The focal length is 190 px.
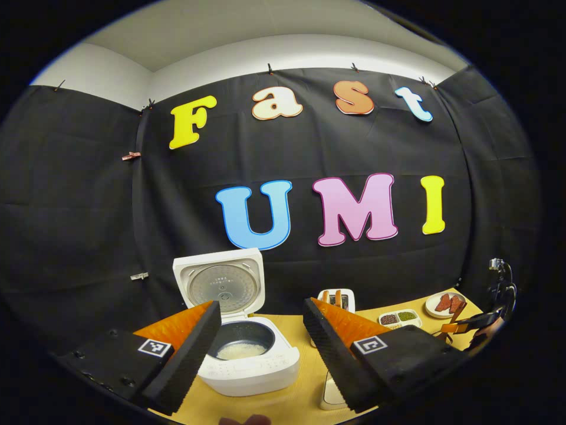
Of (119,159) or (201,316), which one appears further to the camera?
(119,159)

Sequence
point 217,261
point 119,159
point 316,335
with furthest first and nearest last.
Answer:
point 119,159, point 217,261, point 316,335

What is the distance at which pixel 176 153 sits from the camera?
0.774 metres

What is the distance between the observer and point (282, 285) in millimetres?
757

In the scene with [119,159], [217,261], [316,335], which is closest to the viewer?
[316,335]

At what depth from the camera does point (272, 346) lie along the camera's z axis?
0.348 metres

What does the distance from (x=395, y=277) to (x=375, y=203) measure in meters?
0.387

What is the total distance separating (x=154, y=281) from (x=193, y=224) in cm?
45.1

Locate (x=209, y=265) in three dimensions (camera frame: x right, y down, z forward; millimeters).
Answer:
(-181, 150, 425)

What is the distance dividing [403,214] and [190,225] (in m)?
0.944

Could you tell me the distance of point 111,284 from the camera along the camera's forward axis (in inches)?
21.33

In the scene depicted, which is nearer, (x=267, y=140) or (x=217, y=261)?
(x=217, y=261)

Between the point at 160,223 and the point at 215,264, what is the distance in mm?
573

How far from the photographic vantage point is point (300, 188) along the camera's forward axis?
74.9 centimetres

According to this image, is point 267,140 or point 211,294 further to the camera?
point 267,140

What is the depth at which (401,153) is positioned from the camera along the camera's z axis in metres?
0.685

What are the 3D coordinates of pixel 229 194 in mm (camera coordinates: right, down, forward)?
(-224, -87, 770)

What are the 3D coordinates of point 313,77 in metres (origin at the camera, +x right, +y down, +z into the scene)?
(0.188, -0.772, 0.715)

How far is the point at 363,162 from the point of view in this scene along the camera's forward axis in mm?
714

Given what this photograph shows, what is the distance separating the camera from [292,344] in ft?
1.662

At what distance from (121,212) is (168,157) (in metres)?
0.400

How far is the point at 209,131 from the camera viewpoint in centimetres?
76.4

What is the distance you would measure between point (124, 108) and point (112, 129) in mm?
207
